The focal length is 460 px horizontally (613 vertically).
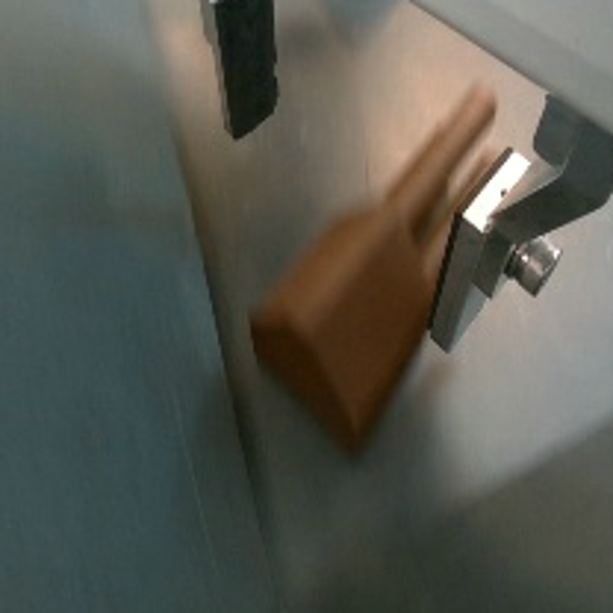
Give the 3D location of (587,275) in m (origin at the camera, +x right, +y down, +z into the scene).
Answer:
(0.103, -0.008, 0.164)

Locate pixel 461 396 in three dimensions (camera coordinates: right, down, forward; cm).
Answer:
(4.9, 2.1, 14.6)

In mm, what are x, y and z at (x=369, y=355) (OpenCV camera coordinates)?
(17, 10, 122)

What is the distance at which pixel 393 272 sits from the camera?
12.7cm

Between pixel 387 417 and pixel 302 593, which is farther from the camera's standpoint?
pixel 387 417

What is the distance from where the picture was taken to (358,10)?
24.5cm

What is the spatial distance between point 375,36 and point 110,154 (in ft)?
0.474

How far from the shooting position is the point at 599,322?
155 millimetres

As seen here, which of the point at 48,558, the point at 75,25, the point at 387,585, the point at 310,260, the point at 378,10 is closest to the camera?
the point at 48,558

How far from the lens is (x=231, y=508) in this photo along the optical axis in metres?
0.117

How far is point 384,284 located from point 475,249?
2.8cm

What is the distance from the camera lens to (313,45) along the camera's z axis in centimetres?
23.1

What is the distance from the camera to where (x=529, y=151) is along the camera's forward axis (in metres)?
0.193

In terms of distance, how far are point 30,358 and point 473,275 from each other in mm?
103

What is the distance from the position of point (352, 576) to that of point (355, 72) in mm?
172

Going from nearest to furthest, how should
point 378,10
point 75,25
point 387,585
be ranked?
point 387,585 → point 75,25 → point 378,10

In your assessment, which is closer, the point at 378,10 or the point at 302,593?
the point at 302,593

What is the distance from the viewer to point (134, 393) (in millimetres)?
114

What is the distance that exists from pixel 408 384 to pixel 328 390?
0.039 metres

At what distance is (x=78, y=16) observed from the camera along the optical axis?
18.4 cm

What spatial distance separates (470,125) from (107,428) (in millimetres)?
141

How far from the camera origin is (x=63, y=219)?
0.126 meters

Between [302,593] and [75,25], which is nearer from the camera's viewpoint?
[302,593]
